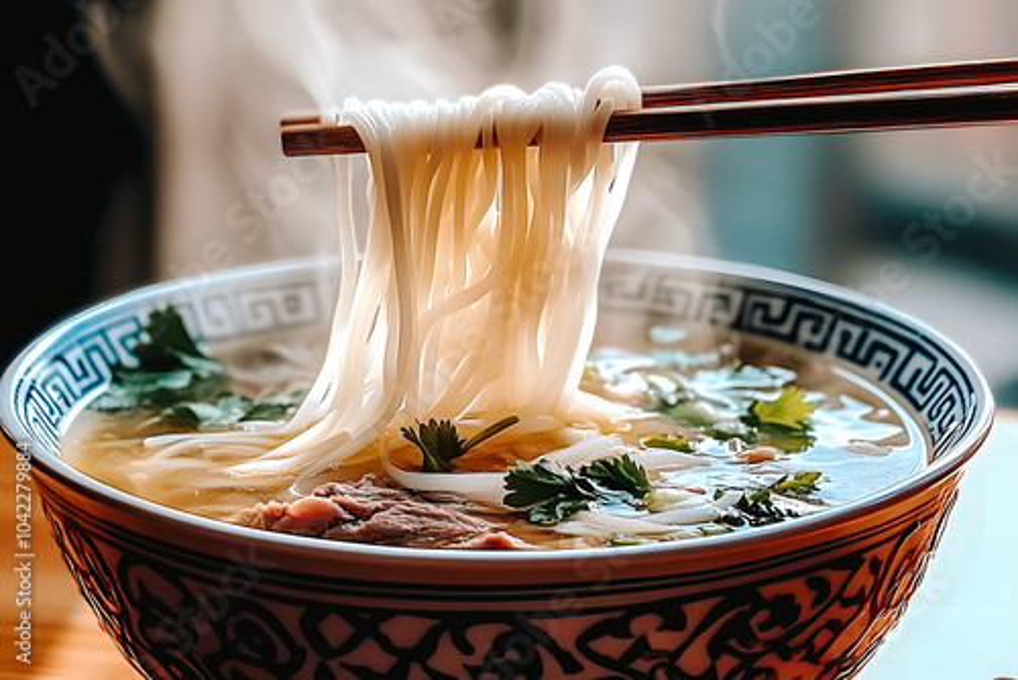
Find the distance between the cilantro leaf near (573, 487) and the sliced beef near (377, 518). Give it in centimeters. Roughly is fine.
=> 4 centimeters
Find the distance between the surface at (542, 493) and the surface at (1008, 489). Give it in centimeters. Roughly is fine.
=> 16 centimeters
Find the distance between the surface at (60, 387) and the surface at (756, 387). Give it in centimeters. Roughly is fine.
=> 17 centimeters
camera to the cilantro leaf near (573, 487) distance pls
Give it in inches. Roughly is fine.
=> 13 inches
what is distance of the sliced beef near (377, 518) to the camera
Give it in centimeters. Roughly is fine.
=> 31 centimeters
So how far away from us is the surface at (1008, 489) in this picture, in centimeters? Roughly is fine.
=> 43 centimeters
